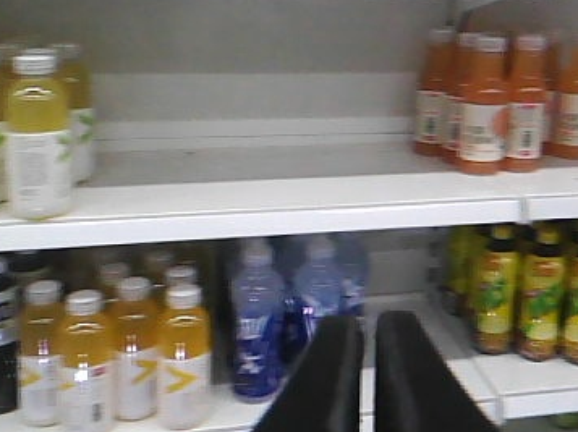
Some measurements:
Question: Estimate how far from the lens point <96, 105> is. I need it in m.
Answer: roughly 1.193 metres

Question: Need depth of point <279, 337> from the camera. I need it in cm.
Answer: roughly 115.2 centimetres

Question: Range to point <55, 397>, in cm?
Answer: roughly 106.9 centimetres

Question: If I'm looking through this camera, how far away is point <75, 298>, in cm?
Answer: roughly 104.2 centimetres

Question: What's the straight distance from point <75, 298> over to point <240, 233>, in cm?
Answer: roughly 22.3 centimetres

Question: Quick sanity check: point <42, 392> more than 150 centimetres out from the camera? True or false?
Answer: false

